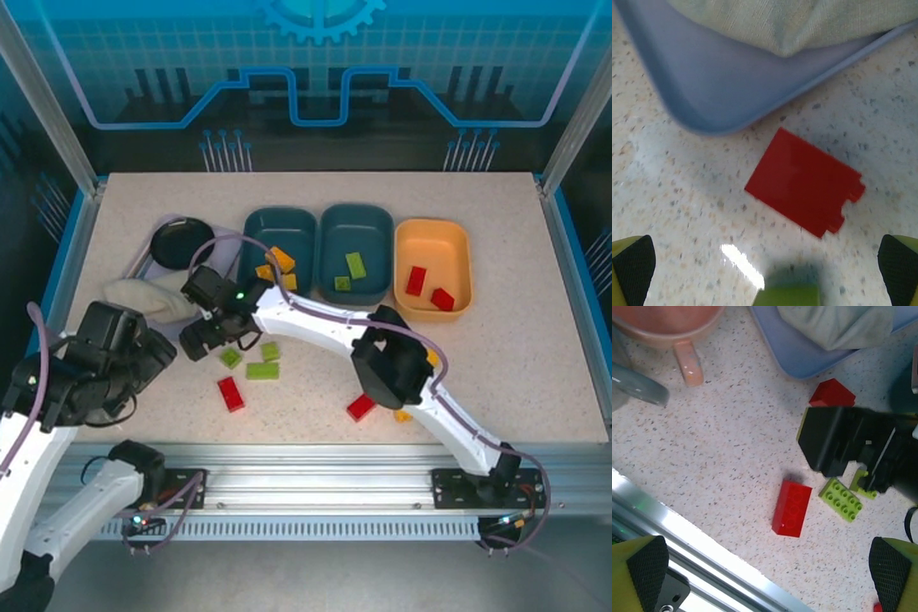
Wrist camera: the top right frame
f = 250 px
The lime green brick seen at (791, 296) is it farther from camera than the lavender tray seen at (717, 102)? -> No
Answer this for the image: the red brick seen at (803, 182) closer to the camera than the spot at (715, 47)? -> Yes
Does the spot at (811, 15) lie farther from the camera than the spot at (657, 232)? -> No
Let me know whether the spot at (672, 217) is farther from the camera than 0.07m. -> Yes
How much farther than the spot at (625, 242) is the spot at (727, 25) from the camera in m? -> In this image, the spot at (727, 25) is behind the spot at (625, 242) by roughly 0.034m.
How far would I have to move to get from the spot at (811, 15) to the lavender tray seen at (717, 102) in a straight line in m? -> distance from the spot at (811, 15) to the lavender tray seen at (717, 102) is roughly 0.065m
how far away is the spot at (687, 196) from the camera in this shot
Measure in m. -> The spot at (687, 196) appears at a camera distance of 0.147m.
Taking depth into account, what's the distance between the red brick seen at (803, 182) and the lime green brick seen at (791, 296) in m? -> The lime green brick seen at (791, 296) lies at a distance from the red brick seen at (803, 182) of about 0.061m.
